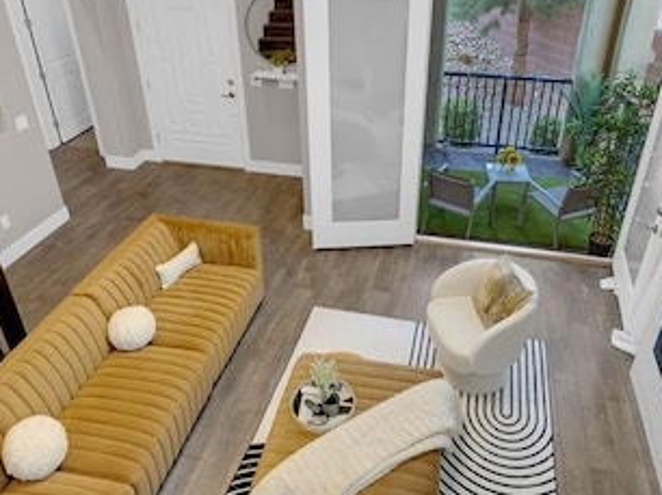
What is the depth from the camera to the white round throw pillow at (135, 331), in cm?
348.6
